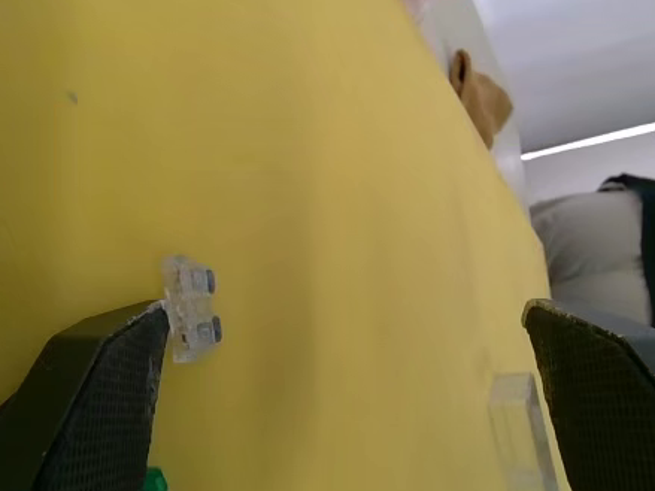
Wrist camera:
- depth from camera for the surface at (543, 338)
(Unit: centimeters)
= 10.0
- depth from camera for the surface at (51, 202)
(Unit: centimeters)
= 9.1
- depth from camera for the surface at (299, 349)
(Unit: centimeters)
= 15.2
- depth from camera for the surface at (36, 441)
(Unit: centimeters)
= 5.8
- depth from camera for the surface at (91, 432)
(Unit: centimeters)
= 6.5
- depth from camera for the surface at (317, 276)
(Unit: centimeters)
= 17.1
